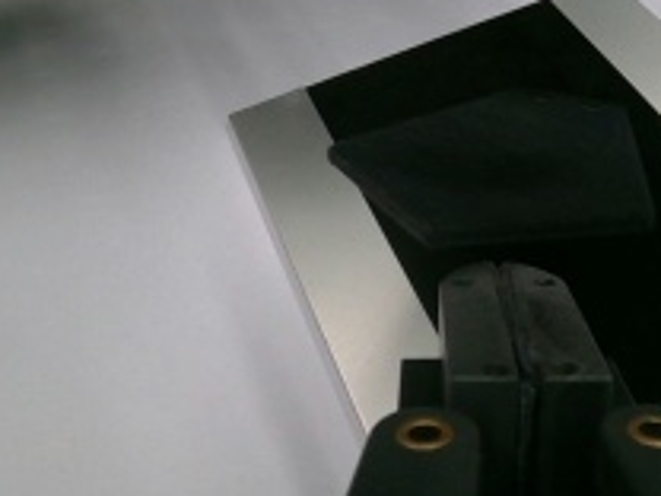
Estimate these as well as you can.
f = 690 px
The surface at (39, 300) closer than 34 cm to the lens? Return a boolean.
True

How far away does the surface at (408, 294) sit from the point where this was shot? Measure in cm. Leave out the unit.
20.3

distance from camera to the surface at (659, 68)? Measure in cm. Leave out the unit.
23.5

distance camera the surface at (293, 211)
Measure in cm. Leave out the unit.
22.8

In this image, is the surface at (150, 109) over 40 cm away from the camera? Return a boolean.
False

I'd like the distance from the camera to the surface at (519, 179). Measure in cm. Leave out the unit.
21.7

